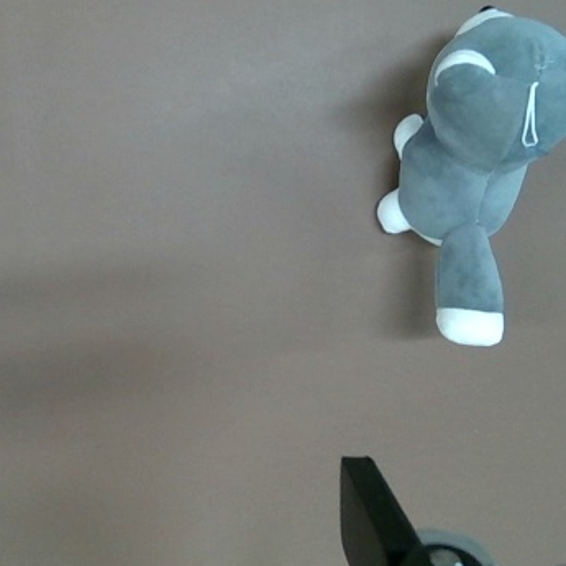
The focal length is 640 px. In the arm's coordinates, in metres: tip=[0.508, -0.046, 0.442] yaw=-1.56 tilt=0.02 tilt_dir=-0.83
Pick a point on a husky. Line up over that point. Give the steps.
Husky: pixel (488, 161)
Where the gripper would land: (174, 250)
Error right in the picture ~ 0.248 m
Error up in the picture ~ 0.081 m
Picture right, in the arm's axes = (cos(yaw), sin(yaw)) = (cos(-1.56), sin(-1.56)) = (0.011, -1.000)
Picture up, in the arm's axes = (-sin(yaw), cos(yaw)) = (1.000, 0.011)
Move = error right * picture right + error up * picture up = 0.248 * (0.011, -1.000) + 0.081 * (1.000, 0.011) = (0.084, -0.247) m
Goal = tip + move = (0.508, -0.046) + (0.084, -0.247) = (0.592, -0.293) m
Distance to move = sqrt(0.084**2 + (-0.247)**2) = 0.261 m
Already lined up (within 0.02 m)? 0.261 >= 0.02, so no
